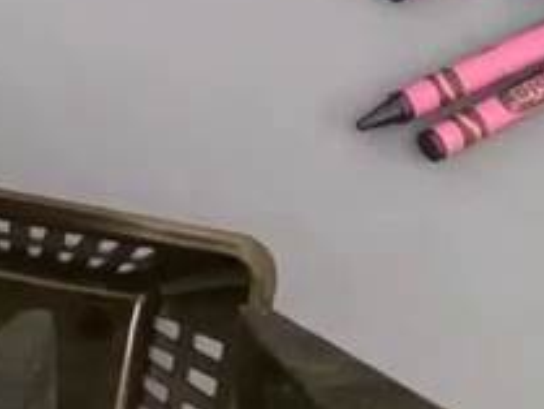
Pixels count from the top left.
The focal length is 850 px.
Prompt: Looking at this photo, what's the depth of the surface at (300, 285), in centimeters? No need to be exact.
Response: It's roughly 21 centimeters from the lens.

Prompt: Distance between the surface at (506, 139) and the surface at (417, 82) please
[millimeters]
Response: It's about 28 millimeters.

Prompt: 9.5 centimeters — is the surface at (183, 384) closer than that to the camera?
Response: No

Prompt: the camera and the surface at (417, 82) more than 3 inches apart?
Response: Yes

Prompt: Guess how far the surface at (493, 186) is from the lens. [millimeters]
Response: Roughly 226 millimeters.

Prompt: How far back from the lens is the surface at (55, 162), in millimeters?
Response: The surface at (55, 162) sits about 198 millimeters away.

